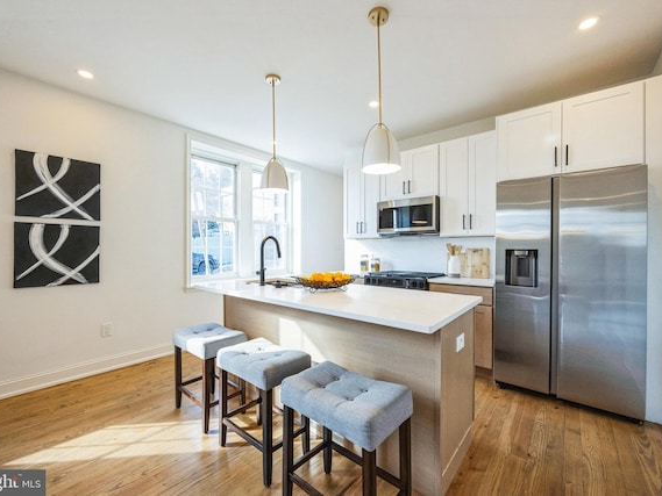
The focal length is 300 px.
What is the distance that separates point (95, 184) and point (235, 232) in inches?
66.7

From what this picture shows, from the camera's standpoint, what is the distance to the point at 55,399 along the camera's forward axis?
2480 mm

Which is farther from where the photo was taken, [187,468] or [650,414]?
[650,414]

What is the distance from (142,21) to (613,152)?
337 cm

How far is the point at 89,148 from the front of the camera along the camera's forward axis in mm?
2951

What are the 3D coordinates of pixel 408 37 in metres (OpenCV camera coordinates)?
(0.54, -1.44, 2.05)

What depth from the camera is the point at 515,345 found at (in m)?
2.50

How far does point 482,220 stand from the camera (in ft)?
10.3

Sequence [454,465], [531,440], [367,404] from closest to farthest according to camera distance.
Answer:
[367,404], [454,465], [531,440]

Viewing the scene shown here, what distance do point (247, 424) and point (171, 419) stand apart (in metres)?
0.55

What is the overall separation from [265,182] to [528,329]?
2463 mm

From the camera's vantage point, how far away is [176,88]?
9.07 ft

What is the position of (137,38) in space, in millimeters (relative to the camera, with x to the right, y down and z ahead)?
(-1330, -1445, 2110)

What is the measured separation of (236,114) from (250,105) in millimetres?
298

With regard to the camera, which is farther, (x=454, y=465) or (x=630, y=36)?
(x=630, y=36)

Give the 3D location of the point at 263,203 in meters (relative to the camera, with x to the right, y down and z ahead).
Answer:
(-1.05, -0.69, 4.74)

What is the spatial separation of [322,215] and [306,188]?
59cm

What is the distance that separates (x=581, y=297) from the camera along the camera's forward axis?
2.21 metres

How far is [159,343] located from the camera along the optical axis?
3401 mm

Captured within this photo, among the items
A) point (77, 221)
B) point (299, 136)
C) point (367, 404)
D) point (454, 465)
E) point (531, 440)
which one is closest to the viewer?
point (367, 404)

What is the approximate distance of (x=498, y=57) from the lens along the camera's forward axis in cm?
224

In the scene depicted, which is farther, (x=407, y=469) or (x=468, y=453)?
(x=468, y=453)

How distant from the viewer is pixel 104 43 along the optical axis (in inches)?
85.1
